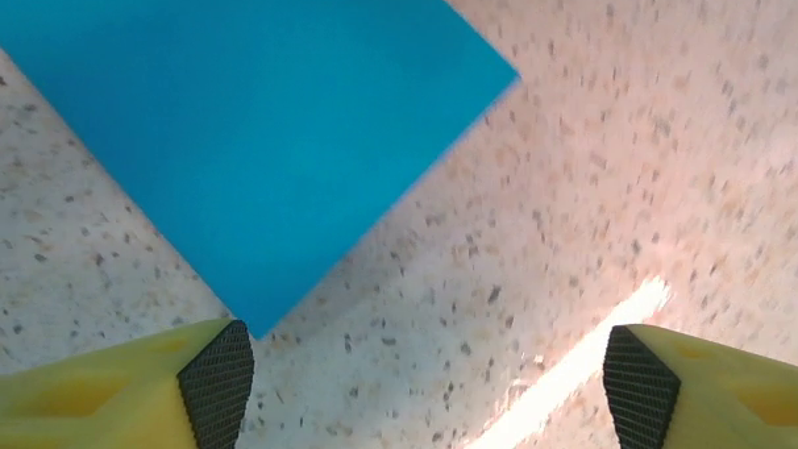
Robot, is the sheet located at (225, 94) under 1.9 in from your finger tips?
Answer:
Nope
